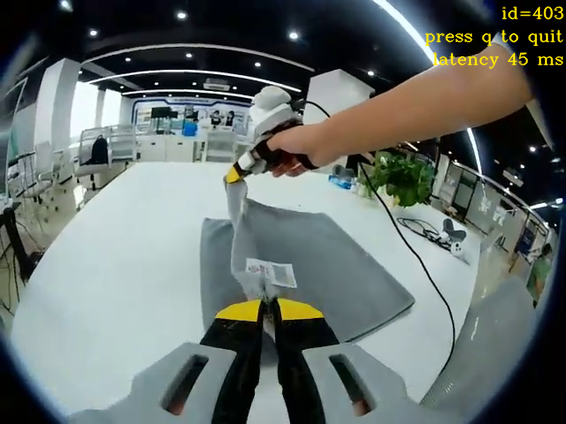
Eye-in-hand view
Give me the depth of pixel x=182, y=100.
479.5 cm.
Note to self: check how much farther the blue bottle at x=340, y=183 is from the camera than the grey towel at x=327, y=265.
70.7 cm.
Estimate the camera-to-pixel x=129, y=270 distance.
21.9 cm.
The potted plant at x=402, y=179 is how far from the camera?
70.4 cm.
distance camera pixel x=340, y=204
74.0 cm.
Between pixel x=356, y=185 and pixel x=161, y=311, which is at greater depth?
Pixel x=356, y=185.
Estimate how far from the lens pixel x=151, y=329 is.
15.4 cm.
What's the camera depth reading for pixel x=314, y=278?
30.5 cm.
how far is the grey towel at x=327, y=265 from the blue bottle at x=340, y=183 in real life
81.2 cm.
